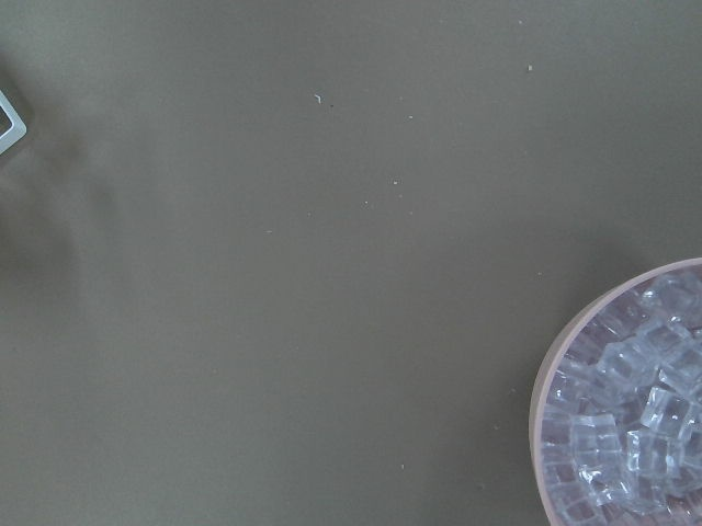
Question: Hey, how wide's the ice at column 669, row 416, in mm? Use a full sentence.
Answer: The physical width of the ice at column 669, row 416 comes out to 26 millimeters.

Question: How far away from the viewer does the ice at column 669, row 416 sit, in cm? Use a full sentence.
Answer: Looking through the camera, the ice at column 669, row 416 is about 28.9 centimeters away.

